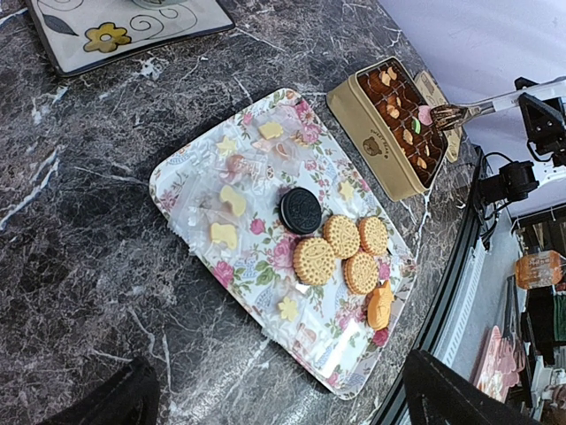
> If the gripper were moved to the right, would it end up farther from the floral tray near (331, 340)? Yes or no?
No.
> how far and which way, in camera directions (left/right, up/down, forward/back), is the round cookie near (340, 230) from the floral tray near (331, 340)?
Right by 1.2 cm, up by 11.2 cm, forward by 2.7 cm.
